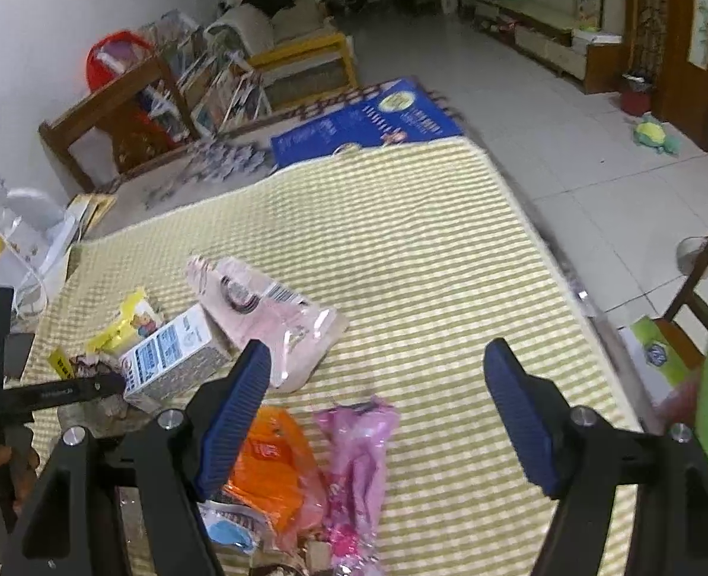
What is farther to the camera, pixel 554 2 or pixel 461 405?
pixel 554 2

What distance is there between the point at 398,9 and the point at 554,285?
539.7cm

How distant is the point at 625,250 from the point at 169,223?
141.8cm

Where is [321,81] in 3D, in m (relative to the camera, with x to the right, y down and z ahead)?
(-0.200, -1.164, 1.832)

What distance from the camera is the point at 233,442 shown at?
0.089 meters

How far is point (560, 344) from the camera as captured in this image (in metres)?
0.249

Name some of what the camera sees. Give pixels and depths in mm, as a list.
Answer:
- orange wrapper (274, 464): 200 mm

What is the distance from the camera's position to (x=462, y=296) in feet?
0.984

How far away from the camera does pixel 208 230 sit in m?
0.443

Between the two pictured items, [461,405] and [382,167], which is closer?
[461,405]

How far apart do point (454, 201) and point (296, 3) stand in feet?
10.873

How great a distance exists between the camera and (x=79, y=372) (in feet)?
0.838

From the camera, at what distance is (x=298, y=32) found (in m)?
2.536

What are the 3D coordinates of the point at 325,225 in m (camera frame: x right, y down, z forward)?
(-0.031, -0.067, 0.391)

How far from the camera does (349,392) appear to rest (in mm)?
274

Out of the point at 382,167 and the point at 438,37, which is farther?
the point at 438,37

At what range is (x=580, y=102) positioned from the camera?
1.725m

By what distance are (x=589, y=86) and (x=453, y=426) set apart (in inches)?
99.06
